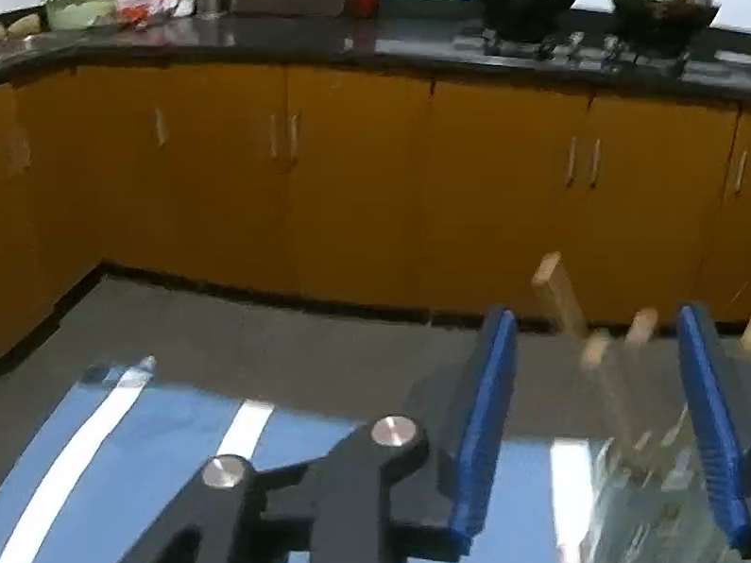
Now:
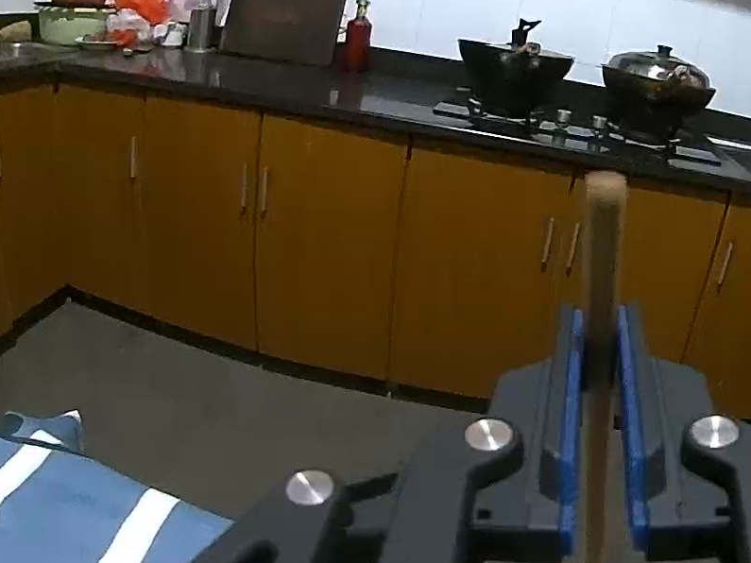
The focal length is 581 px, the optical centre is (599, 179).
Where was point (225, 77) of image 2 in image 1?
[239, 38]
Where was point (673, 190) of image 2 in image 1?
[686, 103]
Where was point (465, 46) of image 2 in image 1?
out of view
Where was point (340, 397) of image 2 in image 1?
[382, 331]
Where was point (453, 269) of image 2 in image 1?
[483, 194]
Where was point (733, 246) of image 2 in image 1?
[747, 153]
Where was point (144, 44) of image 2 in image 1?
[155, 18]
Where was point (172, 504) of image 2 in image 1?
[266, 413]
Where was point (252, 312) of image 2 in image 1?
[290, 258]
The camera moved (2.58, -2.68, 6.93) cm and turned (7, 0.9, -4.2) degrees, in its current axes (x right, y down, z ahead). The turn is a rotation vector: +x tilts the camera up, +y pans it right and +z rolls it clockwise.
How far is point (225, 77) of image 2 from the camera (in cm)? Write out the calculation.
In image 1: (239, 38)
Lens distortion: too large to triangulate
Estimated depth ~ 130.3 cm
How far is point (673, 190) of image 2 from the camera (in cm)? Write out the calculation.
In image 1: (686, 103)
Lens distortion: small
With the camera's turn undone = (686, 103) rotated by (-7, -0.9, 4.2) degrees = (679, 181)
Disparity in y = 181 - 190 = -9 px, too small to triangulate
Estimated depth ~ 137.5 cm
